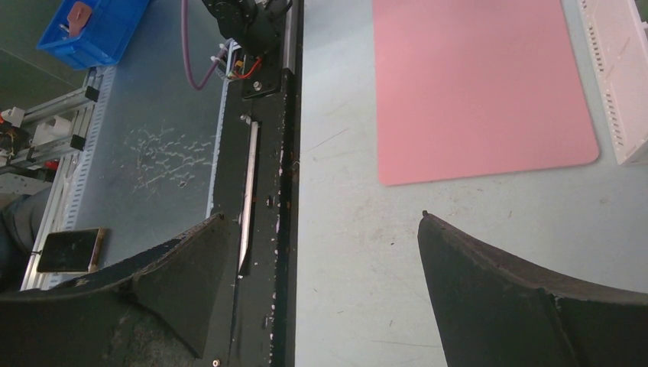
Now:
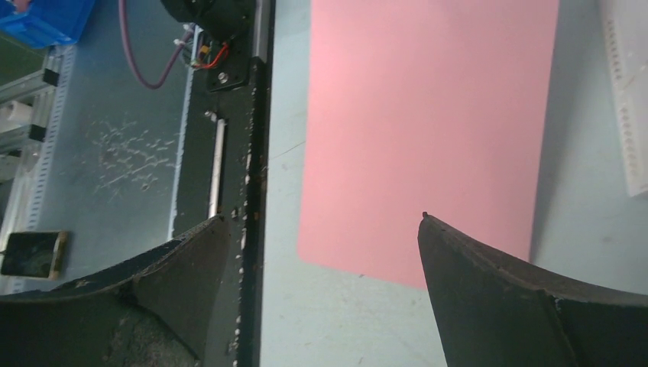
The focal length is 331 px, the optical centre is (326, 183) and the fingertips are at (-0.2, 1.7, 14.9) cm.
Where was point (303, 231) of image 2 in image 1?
[335, 211]
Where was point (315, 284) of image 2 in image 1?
[346, 258]
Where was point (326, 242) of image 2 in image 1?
[356, 220]
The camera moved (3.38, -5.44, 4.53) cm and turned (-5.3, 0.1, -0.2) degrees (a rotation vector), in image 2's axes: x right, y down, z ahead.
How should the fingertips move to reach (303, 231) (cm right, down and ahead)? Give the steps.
Match in image 1: (335, 211)
Lens distortion: small
Without the rotation = (335, 211) rotated by (5.3, -0.1, 0.2) degrees = (334, 180)
Parallax in y = 180 − 231 = -51 px
Pixels from centre = 180 − 183 = -3 px
Depth = (focal length × move down − pixels from centre × move ahead) ÷ parallax = (331 × (-5.44) − (-3) × 4.53) ÷ (-51) = (-1800.64 − (-13.59)) ÷ (-51) = -1787.05 ÷ (-51) = 35.0 cm
Right of the camera = (x − centre x) × depth ÷ focal length = (303 − 326) × 35.0 ÷ 331 = -2.4 cm
Down from the camera = (y − centre y) × depth ÷ focal length = (231 − 183) × 35.0 ÷ 331 = 5.1 cm
From the fingertips = (right, down, depth) − fingertips = (-2.4, 5.1, 35.0) − (-0.2, 1.7, 14.9) = (-2.2, 3.4, 20.1) cm
Between the fingers? no
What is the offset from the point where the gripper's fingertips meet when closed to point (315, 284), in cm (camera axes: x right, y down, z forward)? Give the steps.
Match in image 1: (346, 258)
Lens distortion: small
Without the rotation = (346, 258) rotated by (5.3, -0.1, 0.2) degrees = (345, 226)
Parallax in y = 226 − 284 = -58 px
Pixels from centre = 226 − 183 = 43 px
Depth = (focal length × move down − pixels from centre × move ahead) ÷ parallax = (331 × (-5.44) − 43 × 4.53) ÷ (-58) = (-1800.64 − 194.79) ÷ (-58) = -1995.43 ÷ (-58) = 34.4 cm
Right of the camera = (x − centre x) × depth ÷ focal length = (315 − 326) × 34.4 ÷ 331 = -1.1 cm
Down from the camera = (y − centre y) × depth ÷ focal length = (284 − 183) × 34.4 ÷ 331 = 10.5 cm
From the fingertips = (right, down, depth) − fingertips = (-1.1, 10.5, 34.4) − (-0.2, 1.7, 14.9) = (-0.9, 8.8, 19.5) cm
Between the fingers? no
